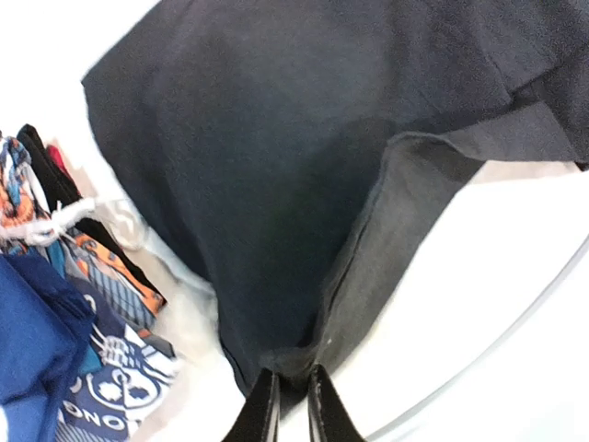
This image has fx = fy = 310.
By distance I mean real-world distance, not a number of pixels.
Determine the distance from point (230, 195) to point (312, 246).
2.8 inches
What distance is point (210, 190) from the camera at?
9.2 inches
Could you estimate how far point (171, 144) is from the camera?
9.3 inches
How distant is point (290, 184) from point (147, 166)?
4.9 inches
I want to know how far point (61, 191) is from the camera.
8.5 inches
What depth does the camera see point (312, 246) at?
9.1 inches
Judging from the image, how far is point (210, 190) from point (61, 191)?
5.3 inches
